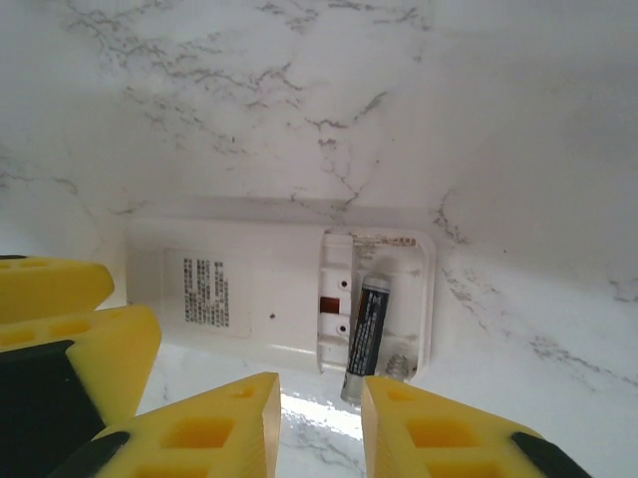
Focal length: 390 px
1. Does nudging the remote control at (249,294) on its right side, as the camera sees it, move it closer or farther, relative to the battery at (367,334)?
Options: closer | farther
farther
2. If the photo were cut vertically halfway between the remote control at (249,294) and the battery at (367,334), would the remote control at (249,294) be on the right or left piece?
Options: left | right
left
